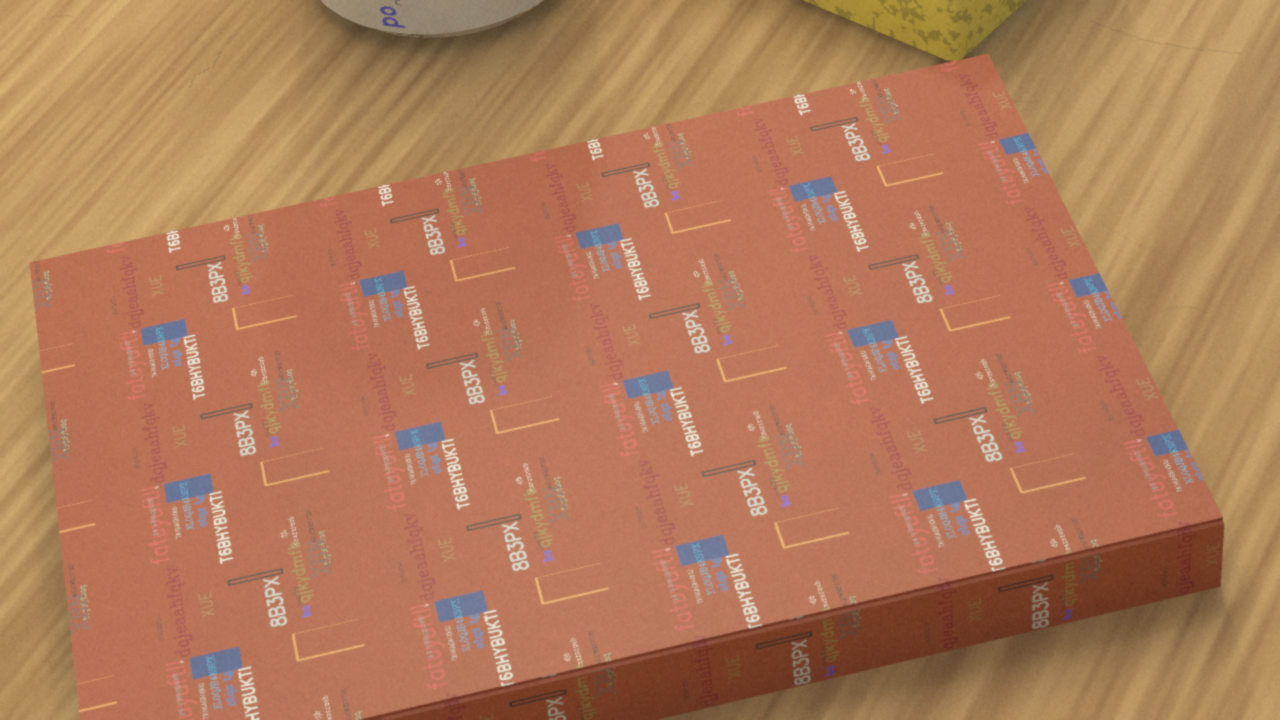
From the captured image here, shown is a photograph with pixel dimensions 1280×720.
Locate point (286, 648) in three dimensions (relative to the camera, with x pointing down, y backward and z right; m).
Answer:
(0.060, -0.616, -0.073)

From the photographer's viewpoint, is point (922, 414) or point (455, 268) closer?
point (922, 414)

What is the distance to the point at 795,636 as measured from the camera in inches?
24.09

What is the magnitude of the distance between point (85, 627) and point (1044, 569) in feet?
0.657

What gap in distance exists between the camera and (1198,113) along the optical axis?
74.1cm

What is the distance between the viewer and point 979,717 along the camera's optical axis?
61.3 cm

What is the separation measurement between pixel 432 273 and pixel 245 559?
9.3 centimetres

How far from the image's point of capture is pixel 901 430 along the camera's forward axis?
2.114 ft

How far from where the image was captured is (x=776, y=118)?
2.373 ft

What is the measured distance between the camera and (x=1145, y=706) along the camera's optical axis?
611 millimetres

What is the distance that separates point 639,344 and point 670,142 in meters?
0.070

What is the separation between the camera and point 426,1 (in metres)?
0.777

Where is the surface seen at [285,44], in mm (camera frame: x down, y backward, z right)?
(-84, -797, -95)

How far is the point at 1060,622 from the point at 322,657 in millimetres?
155

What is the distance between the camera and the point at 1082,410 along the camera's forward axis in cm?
64.3

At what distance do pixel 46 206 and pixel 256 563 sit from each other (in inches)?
6.46

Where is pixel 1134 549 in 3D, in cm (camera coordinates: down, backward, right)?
(3.9, -61.7, 10.2)

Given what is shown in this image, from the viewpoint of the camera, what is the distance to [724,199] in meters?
0.704

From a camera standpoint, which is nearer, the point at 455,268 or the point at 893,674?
the point at 893,674

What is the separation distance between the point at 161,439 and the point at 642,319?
11.1 centimetres
